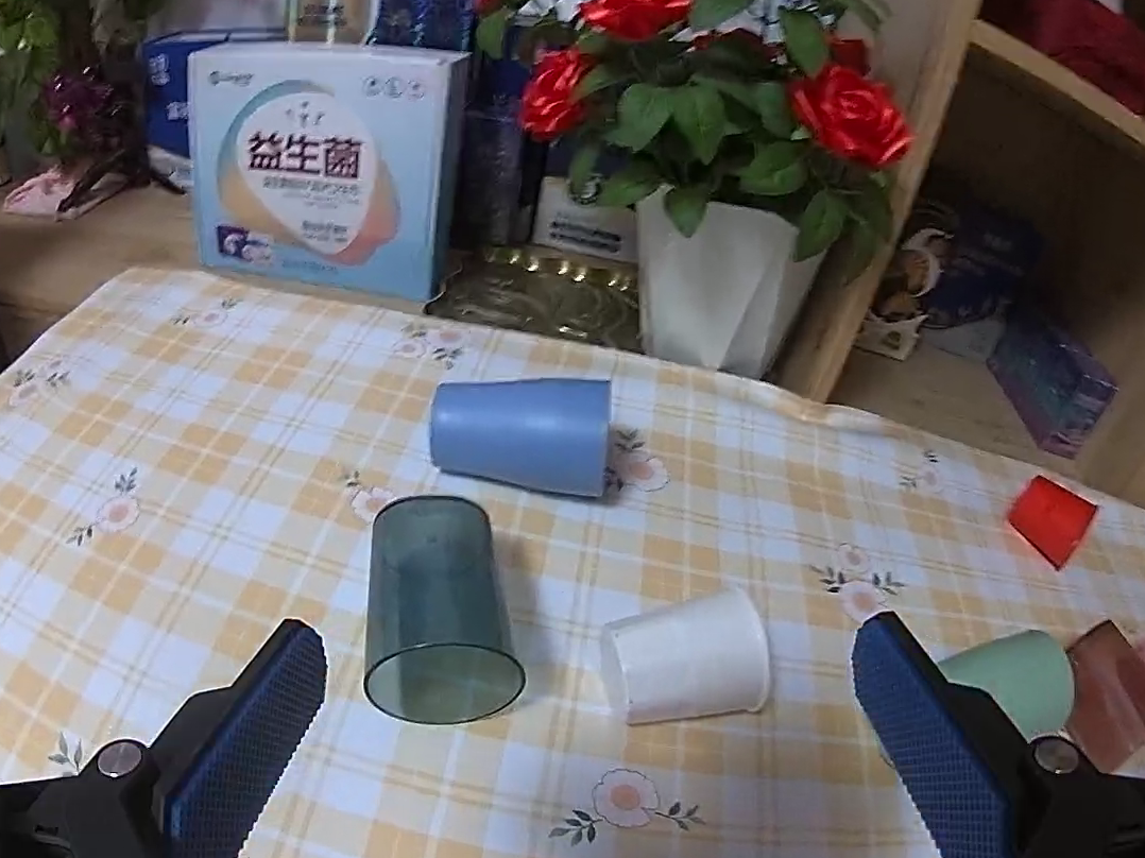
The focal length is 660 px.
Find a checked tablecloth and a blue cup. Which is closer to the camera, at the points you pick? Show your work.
Checked tablecloth: at (484, 843), depth: about 24.0 cm
Blue cup: at (522, 434), depth: about 37.7 cm
Depths: 24.0 < 37.7
Closer: checked tablecloth
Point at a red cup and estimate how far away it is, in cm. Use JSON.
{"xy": [1053, 519], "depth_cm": 44.2}
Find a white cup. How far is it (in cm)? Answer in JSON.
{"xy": [686, 657], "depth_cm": 27.9}
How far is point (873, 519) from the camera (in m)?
0.457
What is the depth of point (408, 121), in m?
0.511
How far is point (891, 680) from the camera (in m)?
0.096
